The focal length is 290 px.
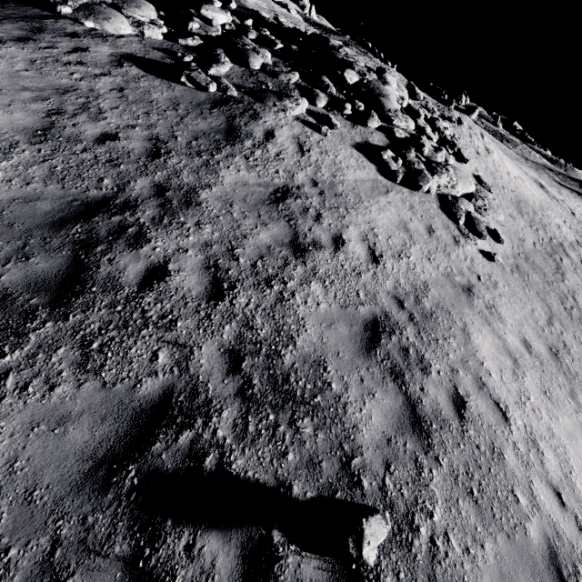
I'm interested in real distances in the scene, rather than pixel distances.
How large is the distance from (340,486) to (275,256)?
13.4 feet

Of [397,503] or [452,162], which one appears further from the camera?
[452,162]

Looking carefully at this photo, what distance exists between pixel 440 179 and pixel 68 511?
1290 centimetres

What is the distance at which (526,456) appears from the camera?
512cm

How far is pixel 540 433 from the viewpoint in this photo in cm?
571

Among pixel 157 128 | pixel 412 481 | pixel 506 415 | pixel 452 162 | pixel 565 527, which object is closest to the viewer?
pixel 412 481

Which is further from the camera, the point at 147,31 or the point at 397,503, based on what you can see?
the point at 147,31

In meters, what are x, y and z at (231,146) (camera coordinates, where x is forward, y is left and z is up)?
(7.80, 1.60, 3.87)

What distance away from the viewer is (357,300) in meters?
6.24

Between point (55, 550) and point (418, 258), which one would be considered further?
point (418, 258)

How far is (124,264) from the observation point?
4844mm

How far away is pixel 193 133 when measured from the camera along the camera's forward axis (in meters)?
7.71

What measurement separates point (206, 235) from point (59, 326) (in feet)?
9.34

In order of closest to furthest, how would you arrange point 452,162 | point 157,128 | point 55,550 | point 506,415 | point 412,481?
point 55,550, point 412,481, point 506,415, point 157,128, point 452,162

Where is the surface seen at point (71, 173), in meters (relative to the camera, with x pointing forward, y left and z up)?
(5.79, 4.37, 2.34)

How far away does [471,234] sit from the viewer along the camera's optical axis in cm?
1023

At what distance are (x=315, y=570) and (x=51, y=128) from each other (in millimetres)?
9084

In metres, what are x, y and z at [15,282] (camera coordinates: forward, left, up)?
(4.19, 3.97, 0.12)

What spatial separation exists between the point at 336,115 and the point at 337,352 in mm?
9686

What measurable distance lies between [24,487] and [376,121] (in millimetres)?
13414

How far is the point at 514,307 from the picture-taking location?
8750mm

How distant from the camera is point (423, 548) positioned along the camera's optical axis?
11.7ft

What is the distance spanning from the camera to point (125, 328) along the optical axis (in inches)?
166
